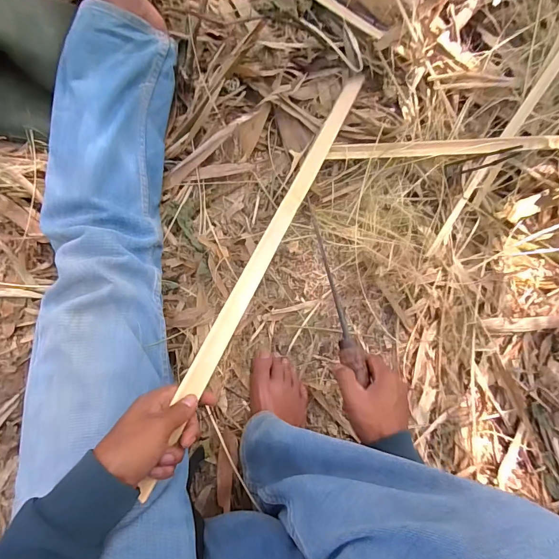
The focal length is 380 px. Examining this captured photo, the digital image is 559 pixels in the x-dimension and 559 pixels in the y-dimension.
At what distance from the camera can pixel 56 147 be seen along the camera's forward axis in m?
0.49

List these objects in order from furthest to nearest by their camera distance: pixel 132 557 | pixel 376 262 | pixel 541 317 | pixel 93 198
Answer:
pixel 541 317 > pixel 376 262 > pixel 93 198 > pixel 132 557

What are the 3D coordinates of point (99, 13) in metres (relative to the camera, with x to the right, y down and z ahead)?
(-0.240, -0.349, 0.499)

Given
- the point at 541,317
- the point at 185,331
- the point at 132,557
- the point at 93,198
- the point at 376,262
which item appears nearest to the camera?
the point at 132,557

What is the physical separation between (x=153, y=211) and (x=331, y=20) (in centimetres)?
44.9

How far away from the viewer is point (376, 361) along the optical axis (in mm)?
470

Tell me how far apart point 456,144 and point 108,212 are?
21.34 inches

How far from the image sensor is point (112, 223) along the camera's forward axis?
465 mm

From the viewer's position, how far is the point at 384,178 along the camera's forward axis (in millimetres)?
651

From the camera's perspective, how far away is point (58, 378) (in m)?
0.37

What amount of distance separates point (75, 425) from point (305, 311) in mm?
363

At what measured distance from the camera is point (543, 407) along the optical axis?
73.7 cm

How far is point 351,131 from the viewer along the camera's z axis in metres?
0.65

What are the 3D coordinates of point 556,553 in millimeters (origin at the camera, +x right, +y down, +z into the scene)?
(117, 117, 168)

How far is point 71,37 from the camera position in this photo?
1.626ft

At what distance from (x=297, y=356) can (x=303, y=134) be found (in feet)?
1.18

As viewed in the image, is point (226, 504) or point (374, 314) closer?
point (226, 504)

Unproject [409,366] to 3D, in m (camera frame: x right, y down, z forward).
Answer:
(0.208, 0.143, 0.634)

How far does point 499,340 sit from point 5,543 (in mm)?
753

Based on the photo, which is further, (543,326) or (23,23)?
(543,326)

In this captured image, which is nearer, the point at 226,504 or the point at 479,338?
the point at 226,504

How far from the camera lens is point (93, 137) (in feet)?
1.55

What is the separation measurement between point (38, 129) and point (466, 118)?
2.240 feet
